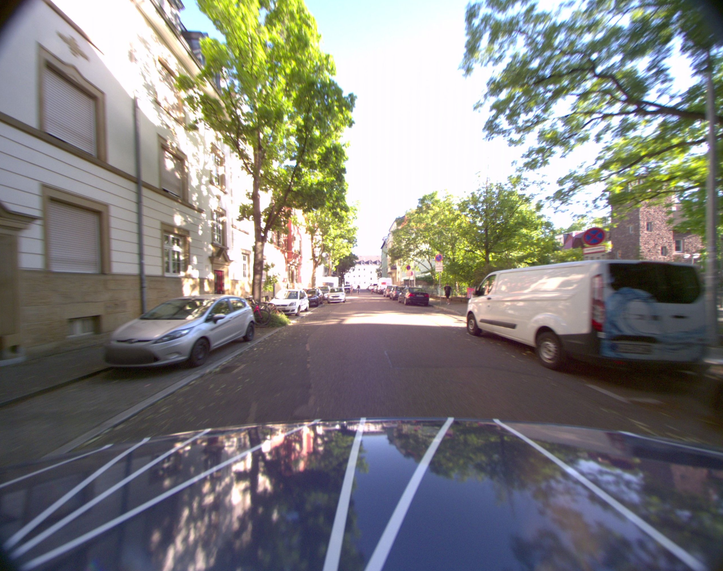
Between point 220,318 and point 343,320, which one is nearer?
point 220,318

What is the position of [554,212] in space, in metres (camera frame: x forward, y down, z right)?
(11.17, -3.16, 8.35)

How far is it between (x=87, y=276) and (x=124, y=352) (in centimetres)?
415

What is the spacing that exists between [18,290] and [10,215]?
1.52 m

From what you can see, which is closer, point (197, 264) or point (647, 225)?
point (197, 264)

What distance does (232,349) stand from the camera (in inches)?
290

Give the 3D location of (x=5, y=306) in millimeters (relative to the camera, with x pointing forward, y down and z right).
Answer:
(5237, 431, -7136)

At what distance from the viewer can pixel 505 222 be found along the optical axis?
18125 millimetres

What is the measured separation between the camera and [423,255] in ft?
94.4

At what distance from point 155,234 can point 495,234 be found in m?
18.9

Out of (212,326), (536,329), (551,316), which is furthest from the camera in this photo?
(212,326)

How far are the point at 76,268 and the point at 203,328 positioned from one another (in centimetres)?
412

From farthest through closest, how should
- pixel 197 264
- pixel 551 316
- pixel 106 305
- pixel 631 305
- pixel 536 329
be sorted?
pixel 197 264 > pixel 106 305 > pixel 536 329 > pixel 551 316 > pixel 631 305

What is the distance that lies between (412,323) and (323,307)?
34.9ft

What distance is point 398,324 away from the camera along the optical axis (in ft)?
35.4

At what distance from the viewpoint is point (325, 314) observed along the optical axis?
1547 centimetres

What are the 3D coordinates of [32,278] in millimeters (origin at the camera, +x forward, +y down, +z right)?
(5672, -152, -7132)

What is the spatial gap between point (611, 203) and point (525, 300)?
31.8 ft

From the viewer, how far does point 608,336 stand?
12.3 feet

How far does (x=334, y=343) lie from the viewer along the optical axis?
7578mm

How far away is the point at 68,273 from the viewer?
655 centimetres

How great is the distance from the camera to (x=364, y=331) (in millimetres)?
9287
